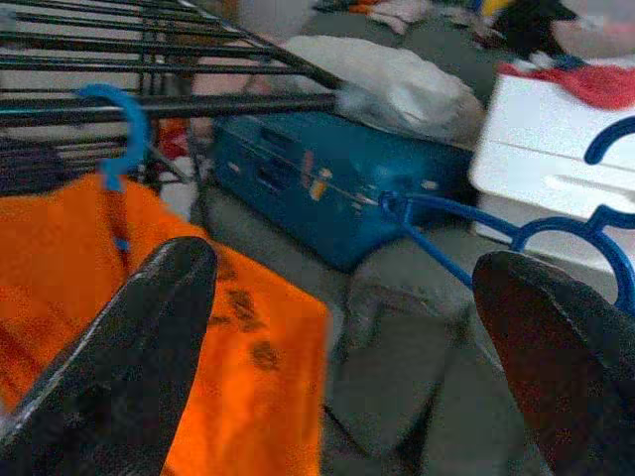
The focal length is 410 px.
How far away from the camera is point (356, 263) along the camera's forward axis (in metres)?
0.721

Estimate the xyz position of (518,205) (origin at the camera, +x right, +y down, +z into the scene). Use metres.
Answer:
(0.325, -0.052, 0.658)

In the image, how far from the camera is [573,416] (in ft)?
0.218

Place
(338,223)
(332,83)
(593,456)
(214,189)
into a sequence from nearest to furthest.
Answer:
(593,456)
(332,83)
(338,223)
(214,189)

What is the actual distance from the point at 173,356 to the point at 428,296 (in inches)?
22.10

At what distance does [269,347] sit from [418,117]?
588 mm

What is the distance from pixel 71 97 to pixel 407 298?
19.84 inches

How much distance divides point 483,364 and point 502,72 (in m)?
0.474

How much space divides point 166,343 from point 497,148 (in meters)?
0.663

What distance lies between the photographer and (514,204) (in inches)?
26.03

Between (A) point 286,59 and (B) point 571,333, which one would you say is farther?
(A) point 286,59

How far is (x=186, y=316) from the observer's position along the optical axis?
77mm

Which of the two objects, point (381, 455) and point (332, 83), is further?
point (381, 455)

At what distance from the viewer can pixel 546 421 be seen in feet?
0.244

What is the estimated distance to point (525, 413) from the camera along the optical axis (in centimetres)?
8.1

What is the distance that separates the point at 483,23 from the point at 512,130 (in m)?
0.488

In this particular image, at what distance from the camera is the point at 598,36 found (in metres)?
0.760

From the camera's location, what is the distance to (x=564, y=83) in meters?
0.614

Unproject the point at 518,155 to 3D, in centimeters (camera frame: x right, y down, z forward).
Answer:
(31.0, -13.0, 62.8)

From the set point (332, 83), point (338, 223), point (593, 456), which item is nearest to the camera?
point (593, 456)

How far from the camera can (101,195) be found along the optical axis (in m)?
0.285

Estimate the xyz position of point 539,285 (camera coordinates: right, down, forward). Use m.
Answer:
(0.040, 0.009, 0.074)

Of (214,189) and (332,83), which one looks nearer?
(332,83)
